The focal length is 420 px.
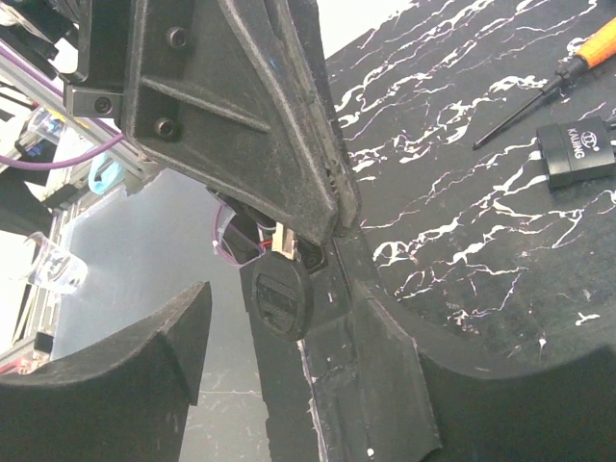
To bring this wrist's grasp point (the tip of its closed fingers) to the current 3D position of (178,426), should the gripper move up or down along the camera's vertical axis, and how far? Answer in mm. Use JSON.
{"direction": "down", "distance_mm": 29}

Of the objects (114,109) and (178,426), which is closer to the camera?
(178,426)

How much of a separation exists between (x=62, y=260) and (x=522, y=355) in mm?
681

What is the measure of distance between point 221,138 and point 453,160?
36.1 cm

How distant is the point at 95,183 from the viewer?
2.391 feet

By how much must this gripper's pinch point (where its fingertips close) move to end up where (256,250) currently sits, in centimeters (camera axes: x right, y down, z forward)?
(-5.0, 0.6, 37.3)

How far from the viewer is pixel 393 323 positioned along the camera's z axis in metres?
0.098

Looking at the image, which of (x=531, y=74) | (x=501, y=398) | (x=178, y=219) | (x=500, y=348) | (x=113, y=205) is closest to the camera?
(x=501, y=398)

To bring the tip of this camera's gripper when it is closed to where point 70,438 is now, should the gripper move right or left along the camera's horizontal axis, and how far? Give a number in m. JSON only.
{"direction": "left", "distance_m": 0.017}

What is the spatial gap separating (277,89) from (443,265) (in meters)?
0.316

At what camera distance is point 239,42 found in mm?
112

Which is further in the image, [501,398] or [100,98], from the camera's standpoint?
[100,98]

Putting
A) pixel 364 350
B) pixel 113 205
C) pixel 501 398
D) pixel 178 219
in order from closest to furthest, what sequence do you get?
1. pixel 501 398
2. pixel 364 350
3. pixel 178 219
4. pixel 113 205

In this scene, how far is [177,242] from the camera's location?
2.019 feet

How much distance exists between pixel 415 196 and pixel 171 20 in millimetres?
353

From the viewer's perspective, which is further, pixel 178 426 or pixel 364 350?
pixel 364 350

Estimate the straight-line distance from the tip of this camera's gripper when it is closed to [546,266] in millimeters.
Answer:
287

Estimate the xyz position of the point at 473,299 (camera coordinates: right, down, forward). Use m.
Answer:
(0.141, 0.059, 0.362)

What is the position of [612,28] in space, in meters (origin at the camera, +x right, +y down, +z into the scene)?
(0.280, -0.186, 0.396)

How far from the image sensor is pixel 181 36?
132 mm

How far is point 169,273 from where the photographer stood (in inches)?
23.07

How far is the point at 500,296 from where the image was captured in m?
0.353

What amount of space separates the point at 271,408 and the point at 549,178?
32.8 centimetres

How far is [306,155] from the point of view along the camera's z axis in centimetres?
11.1

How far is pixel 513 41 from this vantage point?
0.481m

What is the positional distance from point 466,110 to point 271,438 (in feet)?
1.298

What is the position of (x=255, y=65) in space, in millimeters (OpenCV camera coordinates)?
(-14, -45, 113)
